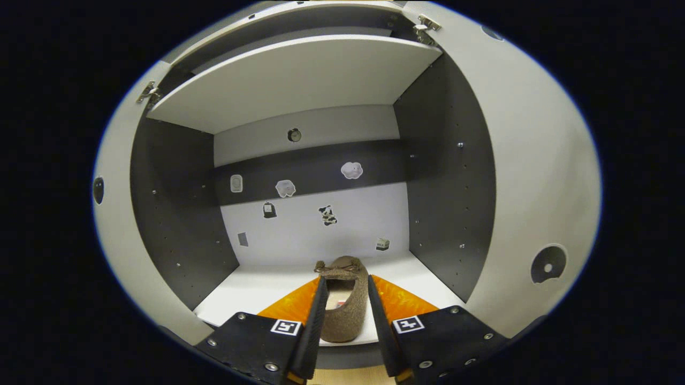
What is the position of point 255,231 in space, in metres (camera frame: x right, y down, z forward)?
(-0.242, 0.109, 0.422)

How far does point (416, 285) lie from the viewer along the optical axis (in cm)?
29.2

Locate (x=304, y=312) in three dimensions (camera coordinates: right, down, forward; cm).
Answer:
(-2.5, 8.4, 8.4)

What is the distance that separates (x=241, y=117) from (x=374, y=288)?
47.4cm

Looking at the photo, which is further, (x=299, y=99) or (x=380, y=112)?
(x=380, y=112)

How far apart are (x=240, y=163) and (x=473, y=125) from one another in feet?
1.65

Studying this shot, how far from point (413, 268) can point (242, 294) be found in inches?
16.53

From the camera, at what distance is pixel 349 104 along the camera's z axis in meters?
0.39

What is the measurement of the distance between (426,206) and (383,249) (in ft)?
0.66

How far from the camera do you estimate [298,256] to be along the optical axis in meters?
0.44

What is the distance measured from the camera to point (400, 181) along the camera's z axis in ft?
1.41

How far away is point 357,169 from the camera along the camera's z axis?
1.371 ft

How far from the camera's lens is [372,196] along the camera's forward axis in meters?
0.43

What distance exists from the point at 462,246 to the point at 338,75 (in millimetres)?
394

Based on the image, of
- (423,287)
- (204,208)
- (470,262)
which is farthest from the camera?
(204,208)

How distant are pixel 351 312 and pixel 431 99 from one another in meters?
0.40

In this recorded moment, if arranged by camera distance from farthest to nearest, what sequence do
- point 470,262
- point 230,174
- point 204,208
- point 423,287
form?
point 230,174 > point 204,208 > point 423,287 > point 470,262

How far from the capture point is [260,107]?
0.31m

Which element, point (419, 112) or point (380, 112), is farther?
point (380, 112)

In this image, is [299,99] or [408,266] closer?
[299,99]

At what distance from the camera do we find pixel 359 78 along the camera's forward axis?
0.835 ft

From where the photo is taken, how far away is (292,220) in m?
0.42

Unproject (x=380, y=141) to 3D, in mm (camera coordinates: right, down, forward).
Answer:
(94, -160, 411)
